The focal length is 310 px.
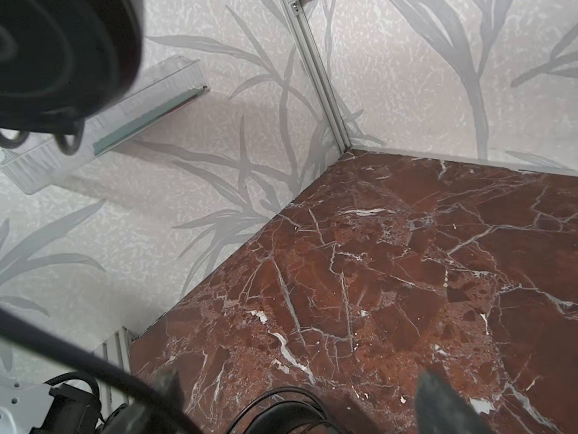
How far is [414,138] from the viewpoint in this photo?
28.71 inches

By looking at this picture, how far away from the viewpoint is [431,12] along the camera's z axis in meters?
0.526

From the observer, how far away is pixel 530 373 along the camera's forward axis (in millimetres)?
324

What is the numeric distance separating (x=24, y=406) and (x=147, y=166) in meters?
0.442

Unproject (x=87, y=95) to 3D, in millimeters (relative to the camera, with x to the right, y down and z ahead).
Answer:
(-83, -47, 128)

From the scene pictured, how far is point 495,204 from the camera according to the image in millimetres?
501

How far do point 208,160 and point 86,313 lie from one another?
40.6cm

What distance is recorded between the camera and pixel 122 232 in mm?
686

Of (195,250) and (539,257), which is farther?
(195,250)

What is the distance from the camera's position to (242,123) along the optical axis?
0.768 m

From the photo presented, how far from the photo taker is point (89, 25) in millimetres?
104

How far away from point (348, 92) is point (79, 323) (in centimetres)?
80.6

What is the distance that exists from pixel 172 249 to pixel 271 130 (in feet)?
1.216

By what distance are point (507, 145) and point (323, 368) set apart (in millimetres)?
494

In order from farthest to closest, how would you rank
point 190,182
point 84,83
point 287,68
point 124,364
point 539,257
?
point 287,68, point 190,182, point 124,364, point 539,257, point 84,83

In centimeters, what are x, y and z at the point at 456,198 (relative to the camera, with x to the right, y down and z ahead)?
(29.8, -3.1, 54.8)

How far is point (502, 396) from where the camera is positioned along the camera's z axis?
1.055 ft

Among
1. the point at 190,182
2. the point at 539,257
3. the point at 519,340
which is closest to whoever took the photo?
the point at 519,340

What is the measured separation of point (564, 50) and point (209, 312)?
705 millimetres

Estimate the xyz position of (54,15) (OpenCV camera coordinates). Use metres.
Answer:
(-0.075, -0.060, 0.099)

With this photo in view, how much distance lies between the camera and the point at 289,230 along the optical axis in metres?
0.715

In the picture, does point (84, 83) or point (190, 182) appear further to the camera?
point (190, 182)

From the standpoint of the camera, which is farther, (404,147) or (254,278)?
(404,147)
